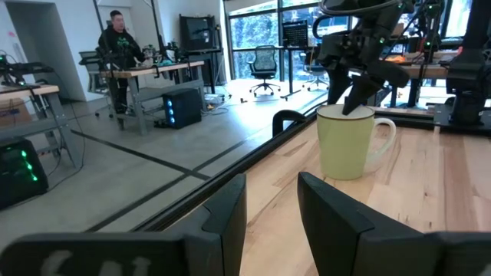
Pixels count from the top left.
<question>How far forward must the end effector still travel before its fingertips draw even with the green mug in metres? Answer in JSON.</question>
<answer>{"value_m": 0.285}</answer>
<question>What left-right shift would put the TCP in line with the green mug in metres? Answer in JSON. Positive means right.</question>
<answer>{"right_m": 0.142}</answer>
